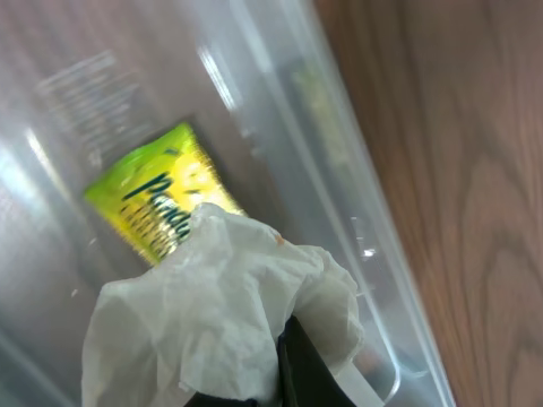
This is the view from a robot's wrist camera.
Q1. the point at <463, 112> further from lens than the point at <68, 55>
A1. yes

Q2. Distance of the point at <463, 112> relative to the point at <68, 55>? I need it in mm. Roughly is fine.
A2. 237mm

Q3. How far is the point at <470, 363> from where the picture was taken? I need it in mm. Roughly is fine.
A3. 316mm

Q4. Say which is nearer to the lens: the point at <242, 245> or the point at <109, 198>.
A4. the point at <242, 245>

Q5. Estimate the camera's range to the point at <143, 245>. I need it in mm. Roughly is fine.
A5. 189mm

